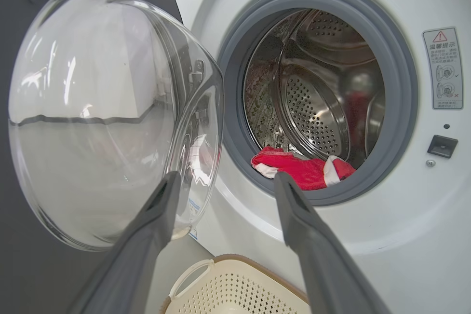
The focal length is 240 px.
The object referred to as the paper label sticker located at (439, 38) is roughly 79 mm long.
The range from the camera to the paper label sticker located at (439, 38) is 217 mm.
